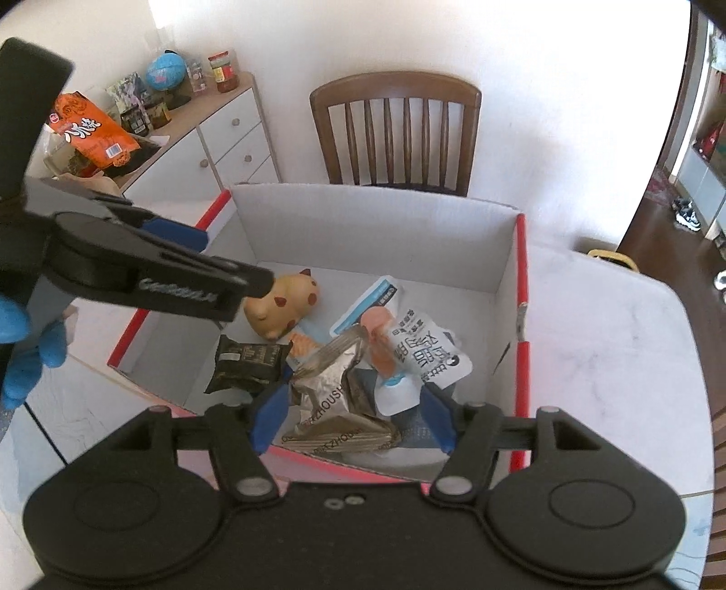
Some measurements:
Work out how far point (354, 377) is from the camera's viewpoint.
24.9 cm
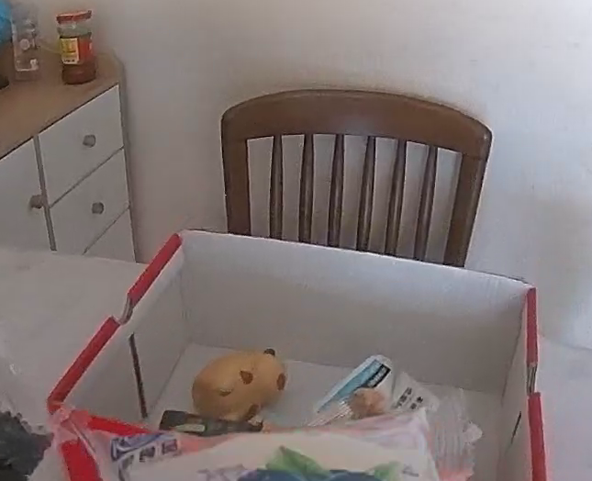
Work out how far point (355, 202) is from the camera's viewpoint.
123.8 cm
